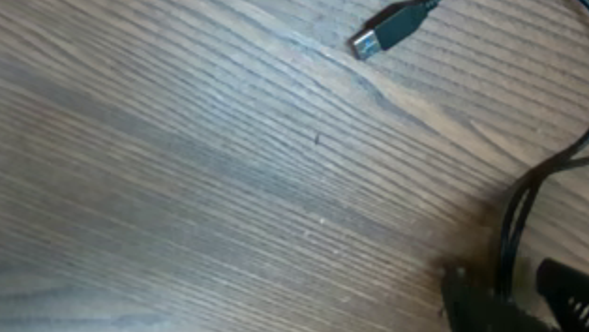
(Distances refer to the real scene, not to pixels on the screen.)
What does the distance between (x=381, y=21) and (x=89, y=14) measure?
0.477 ft

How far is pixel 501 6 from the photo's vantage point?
340 millimetres

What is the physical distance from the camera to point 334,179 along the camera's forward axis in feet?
1.086

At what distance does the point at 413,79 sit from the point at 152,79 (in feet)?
0.451

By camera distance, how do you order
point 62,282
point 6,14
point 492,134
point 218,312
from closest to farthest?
point 6,14 < point 62,282 < point 218,312 < point 492,134

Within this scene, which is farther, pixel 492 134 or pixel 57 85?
pixel 492 134

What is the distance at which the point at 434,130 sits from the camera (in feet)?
1.118

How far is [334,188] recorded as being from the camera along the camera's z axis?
332 millimetres

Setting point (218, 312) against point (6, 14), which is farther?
point (218, 312)

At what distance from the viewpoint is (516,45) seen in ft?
1.134

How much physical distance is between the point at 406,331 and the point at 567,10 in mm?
205

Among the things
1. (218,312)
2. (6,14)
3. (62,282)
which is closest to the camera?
(6,14)

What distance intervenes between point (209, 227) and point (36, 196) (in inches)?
3.39

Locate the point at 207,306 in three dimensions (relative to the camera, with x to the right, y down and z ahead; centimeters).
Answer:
(-4.7, 7.6, 32.4)

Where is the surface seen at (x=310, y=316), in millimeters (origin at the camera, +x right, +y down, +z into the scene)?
(9, 85, 339)

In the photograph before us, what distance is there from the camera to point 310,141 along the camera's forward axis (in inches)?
12.80

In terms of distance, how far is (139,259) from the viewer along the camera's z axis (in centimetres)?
31.2

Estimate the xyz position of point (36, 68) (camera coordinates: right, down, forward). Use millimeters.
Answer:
(-121, -46, 289)

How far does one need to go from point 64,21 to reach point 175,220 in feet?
0.358

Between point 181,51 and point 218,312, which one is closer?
point 181,51

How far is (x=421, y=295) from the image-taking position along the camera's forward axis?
0.353m

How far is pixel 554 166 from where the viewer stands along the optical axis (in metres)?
0.360

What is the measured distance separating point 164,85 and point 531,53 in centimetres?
20.5
